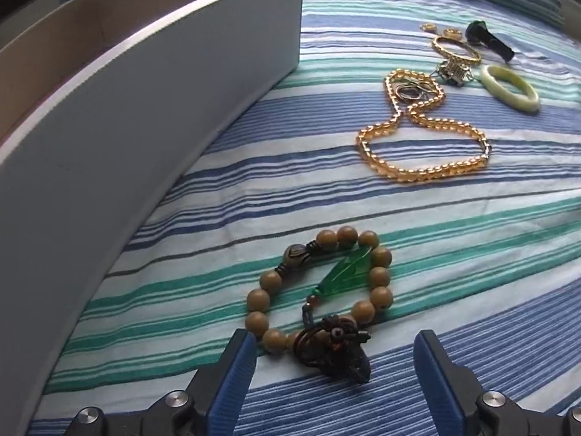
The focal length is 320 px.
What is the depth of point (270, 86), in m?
0.24
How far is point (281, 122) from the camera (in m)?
0.22
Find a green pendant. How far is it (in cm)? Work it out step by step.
Pixel: (348, 274)
Endpoints: (335, 265), (358, 288)
Apparent size = √((358 − 335)² + (288 − 265)²) = 33 px
Real size ≈ 1.7 cm
Depth = focal length × real size ÷ apparent size = 320 × 1.7 ÷ 33 = 16.5 cm
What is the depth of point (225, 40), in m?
0.16
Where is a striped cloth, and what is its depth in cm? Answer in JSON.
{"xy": [547, 267], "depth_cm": 18.2}
